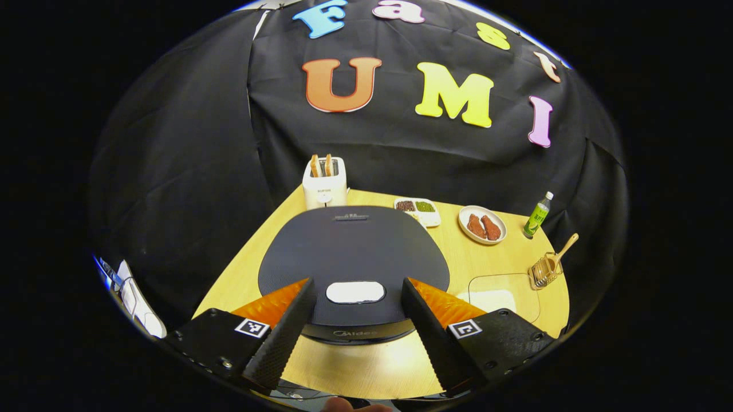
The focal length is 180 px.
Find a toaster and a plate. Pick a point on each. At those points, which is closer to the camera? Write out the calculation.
Toaster: pixel (324, 189), depth: about 44.7 cm
Plate: pixel (479, 210), depth: about 59.1 cm
Comparison: 44.7 < 59.1
Answer: toaster
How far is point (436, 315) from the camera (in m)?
0.09
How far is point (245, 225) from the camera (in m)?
0.75
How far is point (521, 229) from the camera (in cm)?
51.3
